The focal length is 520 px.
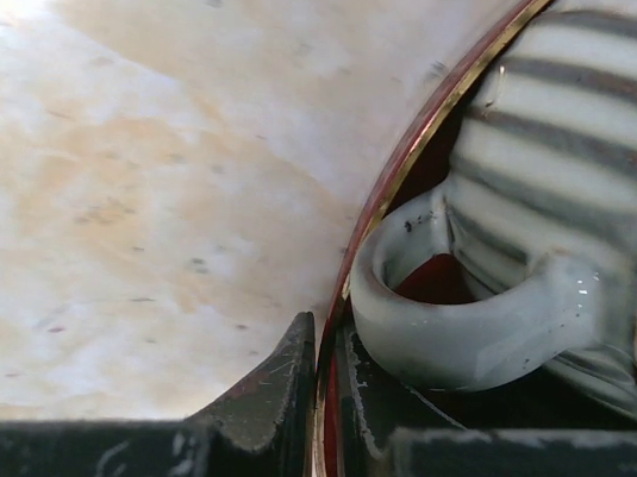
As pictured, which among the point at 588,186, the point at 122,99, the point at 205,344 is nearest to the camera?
the point at 588,186

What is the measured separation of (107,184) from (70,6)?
0.128ft

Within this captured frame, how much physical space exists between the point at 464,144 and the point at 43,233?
0.106 meters

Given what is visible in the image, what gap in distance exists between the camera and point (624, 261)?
0.092 metres

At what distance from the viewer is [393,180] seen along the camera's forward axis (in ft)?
0.445

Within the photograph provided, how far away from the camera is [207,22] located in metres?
0.117

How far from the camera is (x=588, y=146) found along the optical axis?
3.88 inches

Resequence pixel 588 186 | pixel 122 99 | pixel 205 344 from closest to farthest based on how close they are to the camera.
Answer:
pixel 588 186
pixel 122 99
pixel 205 344

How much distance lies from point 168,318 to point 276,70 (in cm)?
7.3

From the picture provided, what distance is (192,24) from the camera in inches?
4.59

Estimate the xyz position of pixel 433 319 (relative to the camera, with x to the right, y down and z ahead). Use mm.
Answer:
(22, 16, 98)

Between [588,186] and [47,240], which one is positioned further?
[47,240]

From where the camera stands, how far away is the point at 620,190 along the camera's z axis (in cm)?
9.2

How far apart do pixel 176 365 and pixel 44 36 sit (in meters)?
0.092

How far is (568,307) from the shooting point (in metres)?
0.096

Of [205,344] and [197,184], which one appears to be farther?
[205,344]

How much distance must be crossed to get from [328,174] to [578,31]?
6.7 cm

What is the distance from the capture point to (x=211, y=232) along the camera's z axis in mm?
138

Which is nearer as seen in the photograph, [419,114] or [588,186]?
[588,186]

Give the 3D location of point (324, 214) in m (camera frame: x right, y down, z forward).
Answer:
(0.002, -0.007, 0.144)

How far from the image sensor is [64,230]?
0.130 meters

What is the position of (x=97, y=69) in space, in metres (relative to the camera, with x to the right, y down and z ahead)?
(-0.049, -0.037, 0.116)
